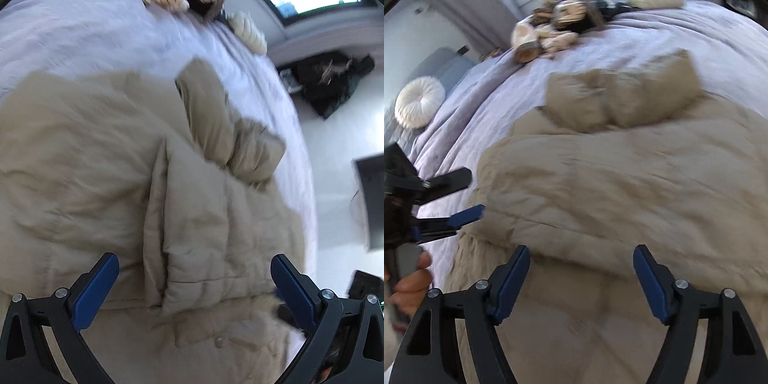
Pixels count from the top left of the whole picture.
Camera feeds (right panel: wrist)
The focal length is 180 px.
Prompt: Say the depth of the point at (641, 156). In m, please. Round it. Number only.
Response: 0.20

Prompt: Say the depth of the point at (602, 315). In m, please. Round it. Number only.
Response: 0.14

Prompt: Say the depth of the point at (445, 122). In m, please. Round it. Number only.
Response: 0.65

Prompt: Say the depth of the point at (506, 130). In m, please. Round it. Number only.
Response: 0.40

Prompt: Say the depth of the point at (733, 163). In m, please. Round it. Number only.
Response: 0.14

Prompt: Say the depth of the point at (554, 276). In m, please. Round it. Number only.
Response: 0.18

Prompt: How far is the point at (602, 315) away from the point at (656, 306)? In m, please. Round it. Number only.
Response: 0.10

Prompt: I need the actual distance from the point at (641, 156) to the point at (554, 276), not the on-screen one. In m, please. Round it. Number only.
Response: 0.17

